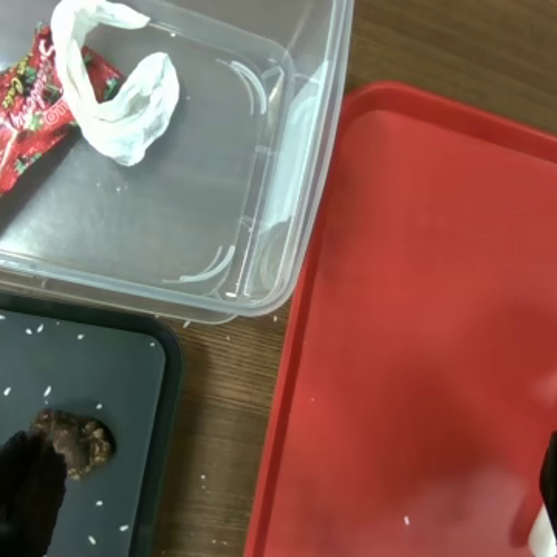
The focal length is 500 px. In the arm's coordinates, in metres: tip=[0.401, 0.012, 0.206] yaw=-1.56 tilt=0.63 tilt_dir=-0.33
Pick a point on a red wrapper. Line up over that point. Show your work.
Red wrapper: pixel (14, 121)
Where the gripper would land: (216, 383)
Offset right in the picture ≈ -0.114 m
Offset up in the picture ≈ 0.142 m
Picture right, in the arm's axes = (cos(yaw), sin(yaw)) = (cos(-1.56), sin(-1.56)) = (0.011, -1.000)
Picture up, in the arm's axes = (-sin(yaw), cos(yaw)) = (1.000, 0.011)
Move = offset right · picture right + offset up · picture up = -0.114 · (0.011, -1.000) + 0.142 · (1.000, 0.011) = (0.141, 0.116) m
Goal = tip + move = (0.401, 0.012) + (0.141, 0.116) = (0.542, 0.128) m
Distance to move = √(0.141² + 0.116²) = 0.183 m
Already lined up (within 0.02 m)? 0.183 ≥ 0.02, so no
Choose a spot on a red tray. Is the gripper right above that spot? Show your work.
Red tray: pixel (495, 263)
Where the gripper would land: (216, 383)
Offset right in the picture ≈ 0.196 m
Offset up in the picture ≈ 0.083 m
Picture right, in the arm's axes = (cos(yaw), sin(yaw)) = (cos(-1.56), sin(-1.56)) = (0.011, -1.000)
Picture up, in the arm's axes = (-sin(yaw), cos(yaw)) = (1.000, 0.011)
Move = offset right · picture right + offset up · picture up = 0.196 · (0.011, -1.000) + 0.083 · (1.000, 0.011) = (0.085, -0.195) m
Goal = tip + move = (0.401, 0.012) + (0.085, -0.195) = (0.486, -0.183) m
Distance to move = √(0.085² + (-0.195)²) = 0.213 m
Lined up (within 0.02 m)? 0.213 ≥ 0.02, so no
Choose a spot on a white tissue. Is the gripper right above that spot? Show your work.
White tissue: pixel (121, 123)
Where the gripper would land: (216, 383)
Offset right in the picture ≈ -0.058 m
Offset up in the picture ≈ 0.145 m
Picture right, in the arm's axes = (cos(yaw), sin(yaw)) = (cos(-1.56), sin(-1.56)) = (0.011, -1.000)
Picture up, in the arm's axes = (-sin(yaw), cos(yaw)) = (1.000, 0.011)
Move = offset right · picture right + offset up · picture up = -0.058 · (0.011, -1.000) + 0.145 · (1.000, 0.011) = (0.144, 0.060) m
Goal = tip + move = (0.401, 0.012) + (0.144, 0.060) = (0.545, 0.072) m
Distance to move = √(0.144² + 0.060²) = 0.156 m
Lined up (within 0.02 m)? 0.156 ≥ 0.02, so no
